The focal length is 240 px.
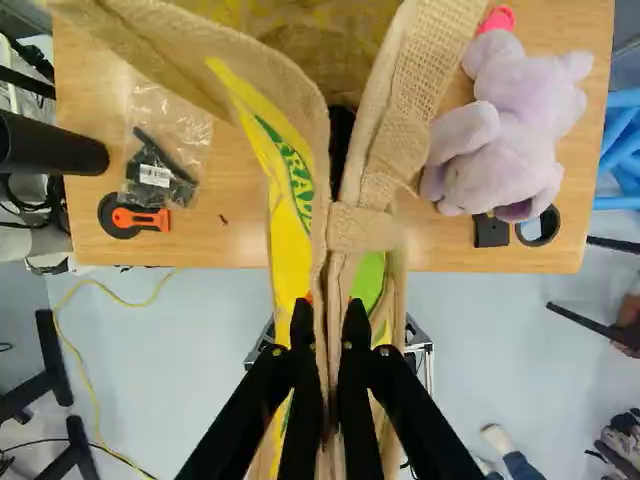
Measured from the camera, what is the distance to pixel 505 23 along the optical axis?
0.399 m

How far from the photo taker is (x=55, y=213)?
63.0 cm

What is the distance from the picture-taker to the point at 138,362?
1.290 m

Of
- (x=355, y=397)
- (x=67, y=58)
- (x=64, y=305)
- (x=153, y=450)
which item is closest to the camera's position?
(x=355, y=397)

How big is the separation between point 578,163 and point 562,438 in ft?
6.253

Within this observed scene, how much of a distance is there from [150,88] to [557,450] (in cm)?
255.6

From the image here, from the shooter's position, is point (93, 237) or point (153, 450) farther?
point (153, 450)

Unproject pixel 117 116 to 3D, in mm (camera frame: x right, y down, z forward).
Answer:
(-397, -249, 437)

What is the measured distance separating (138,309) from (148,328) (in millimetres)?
115

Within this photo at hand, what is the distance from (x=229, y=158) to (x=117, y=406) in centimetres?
173.1

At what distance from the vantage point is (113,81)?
42.6 cm

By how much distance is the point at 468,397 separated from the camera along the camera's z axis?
53.34 inches

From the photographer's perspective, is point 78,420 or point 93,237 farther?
point 78,420

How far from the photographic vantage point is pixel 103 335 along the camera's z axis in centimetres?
125.9

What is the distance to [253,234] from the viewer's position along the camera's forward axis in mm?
479

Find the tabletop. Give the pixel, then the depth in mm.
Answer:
[235,234], 479 mm

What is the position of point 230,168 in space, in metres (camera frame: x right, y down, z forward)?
(-0.189, -0.154, 0.456)

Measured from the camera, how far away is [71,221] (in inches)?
18.54
